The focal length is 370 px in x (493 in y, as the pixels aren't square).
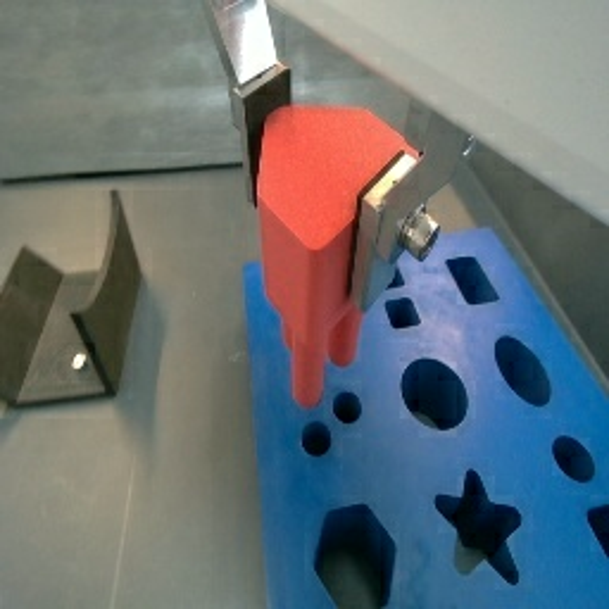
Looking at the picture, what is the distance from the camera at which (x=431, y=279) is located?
1.001 feet

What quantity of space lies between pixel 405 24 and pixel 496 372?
0.750 feet

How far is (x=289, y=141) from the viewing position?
12.9 cm

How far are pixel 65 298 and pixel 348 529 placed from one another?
309 mm

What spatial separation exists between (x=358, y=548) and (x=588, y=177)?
0.218m

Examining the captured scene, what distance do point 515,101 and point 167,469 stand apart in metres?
0.272

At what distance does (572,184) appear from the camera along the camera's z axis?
0.204 feet

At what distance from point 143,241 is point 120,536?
0.808 ft

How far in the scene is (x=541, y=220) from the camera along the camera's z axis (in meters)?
0.379

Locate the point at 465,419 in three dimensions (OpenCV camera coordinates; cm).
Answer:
(10.7, 5.5, 23.5)

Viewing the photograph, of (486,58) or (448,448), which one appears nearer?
(486,58)

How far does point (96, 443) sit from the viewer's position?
0.923 feet

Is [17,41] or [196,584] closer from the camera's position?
[196,584]

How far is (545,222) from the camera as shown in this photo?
1.221 feet

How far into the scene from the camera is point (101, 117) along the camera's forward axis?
0.489 metres

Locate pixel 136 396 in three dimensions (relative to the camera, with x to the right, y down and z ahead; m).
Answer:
(-0.133, 0.057, 0.305)

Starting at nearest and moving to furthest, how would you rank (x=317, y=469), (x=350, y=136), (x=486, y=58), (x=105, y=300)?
(x=486, y=58)
(x=350, y=136)
(x=317, y=469)
(x=105, y=300)

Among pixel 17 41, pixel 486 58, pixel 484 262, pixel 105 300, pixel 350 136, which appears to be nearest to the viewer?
pixel 486 58

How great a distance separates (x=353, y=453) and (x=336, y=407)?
0.032m

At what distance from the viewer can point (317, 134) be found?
0.131 m

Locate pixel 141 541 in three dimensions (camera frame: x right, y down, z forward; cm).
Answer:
(-10.3, 11.7, 24.3)

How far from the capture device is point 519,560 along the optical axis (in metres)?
0.190

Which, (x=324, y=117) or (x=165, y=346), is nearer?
(x=324, y=117)
